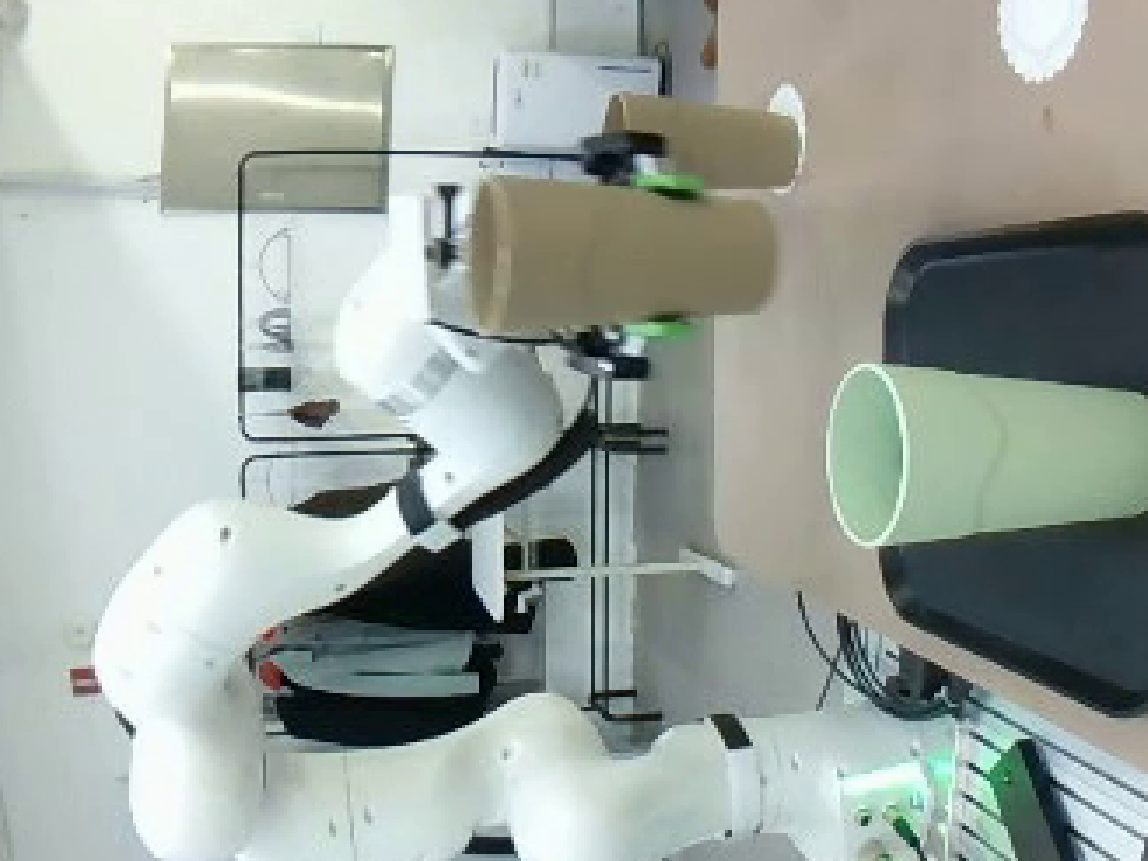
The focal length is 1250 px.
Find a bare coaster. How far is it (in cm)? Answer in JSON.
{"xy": [1048, 5], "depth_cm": 66.8}
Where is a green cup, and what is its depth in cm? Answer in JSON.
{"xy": [999, 456], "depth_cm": 56.3}
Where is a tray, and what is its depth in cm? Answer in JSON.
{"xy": [1069, 579], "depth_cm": 69.6}
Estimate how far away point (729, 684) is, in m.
3.686
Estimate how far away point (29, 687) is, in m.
4.256
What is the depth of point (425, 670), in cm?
422.9
